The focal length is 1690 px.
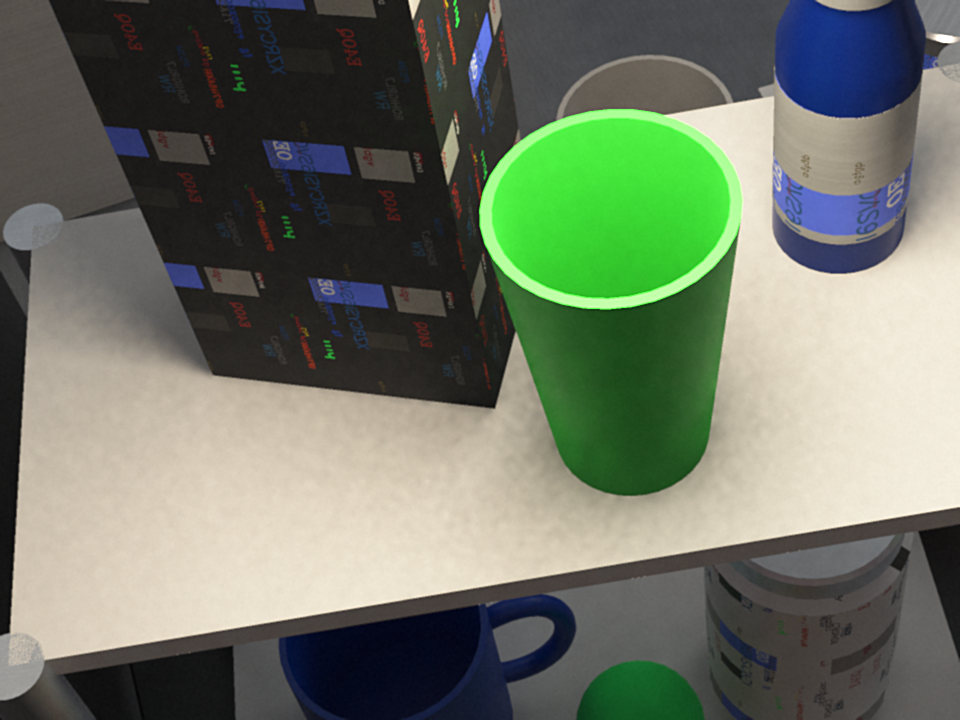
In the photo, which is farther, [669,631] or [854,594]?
[669,631]

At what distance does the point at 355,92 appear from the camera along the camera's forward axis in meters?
0.421

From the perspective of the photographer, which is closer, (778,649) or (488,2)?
(488,2)

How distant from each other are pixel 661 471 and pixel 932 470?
3.14 inches

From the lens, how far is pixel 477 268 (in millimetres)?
483

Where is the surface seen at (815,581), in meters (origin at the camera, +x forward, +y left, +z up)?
(0.633, -0.126, -0.083)

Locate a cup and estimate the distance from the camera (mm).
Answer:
(610, 241), 484 mm

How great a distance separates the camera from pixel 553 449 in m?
0.515

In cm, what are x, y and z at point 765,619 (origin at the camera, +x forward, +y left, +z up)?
(65.9, -11.2, -10.1)

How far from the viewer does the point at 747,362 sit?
1.722ft

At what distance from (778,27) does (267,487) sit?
0.677 feet

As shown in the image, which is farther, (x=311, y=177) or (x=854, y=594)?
(x=854, y=594)

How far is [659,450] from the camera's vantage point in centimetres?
47.9

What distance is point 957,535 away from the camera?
81.5 centimetres

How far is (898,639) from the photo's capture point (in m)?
0.776

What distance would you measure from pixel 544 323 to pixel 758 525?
0.106 metres

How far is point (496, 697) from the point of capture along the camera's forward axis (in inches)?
28.70

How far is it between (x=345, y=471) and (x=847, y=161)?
178mm
